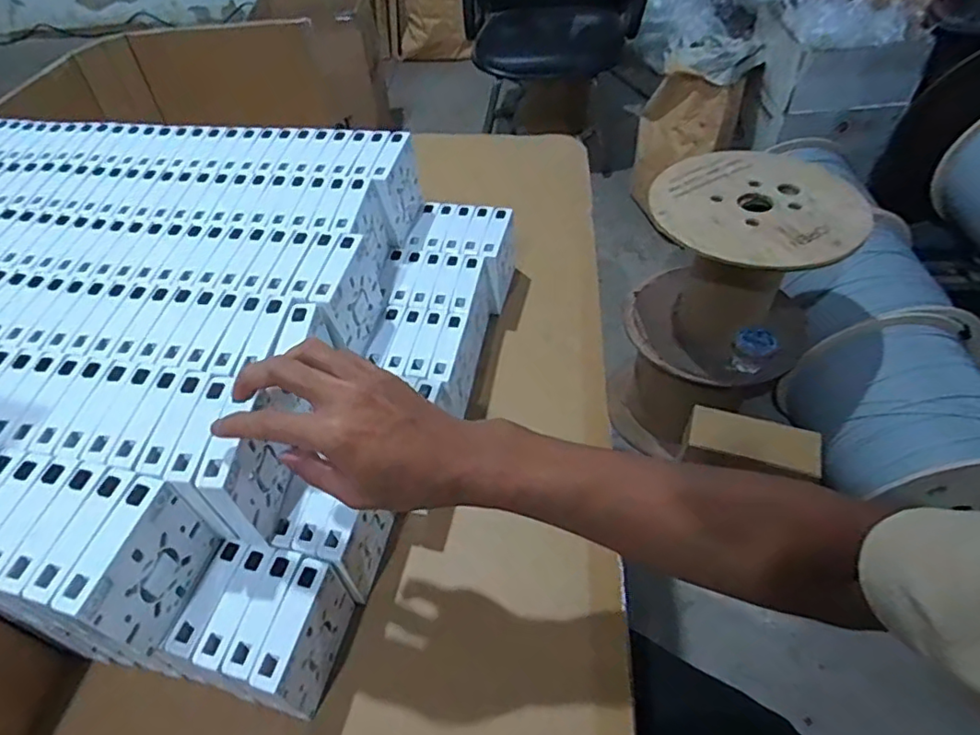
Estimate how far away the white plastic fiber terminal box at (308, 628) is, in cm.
42.3
